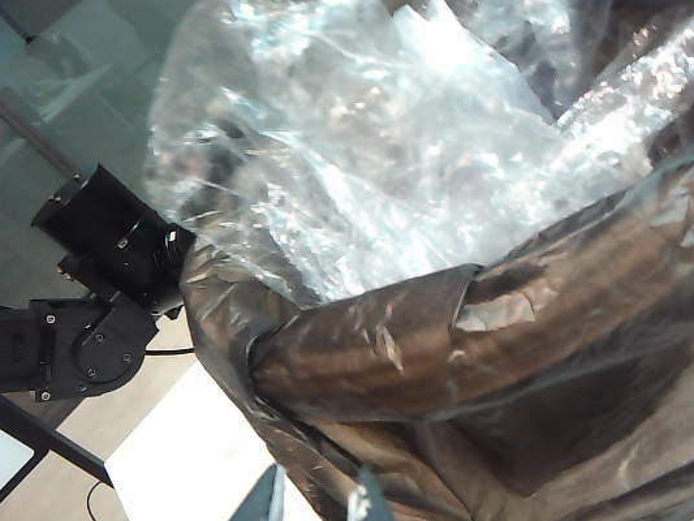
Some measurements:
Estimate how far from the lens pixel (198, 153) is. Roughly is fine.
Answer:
20cm
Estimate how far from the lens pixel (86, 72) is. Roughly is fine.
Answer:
236cm
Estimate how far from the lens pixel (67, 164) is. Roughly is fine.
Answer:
239cm
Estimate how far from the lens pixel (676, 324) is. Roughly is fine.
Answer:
13cm
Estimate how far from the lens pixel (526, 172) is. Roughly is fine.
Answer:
17cm
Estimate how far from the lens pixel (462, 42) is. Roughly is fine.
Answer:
20cm
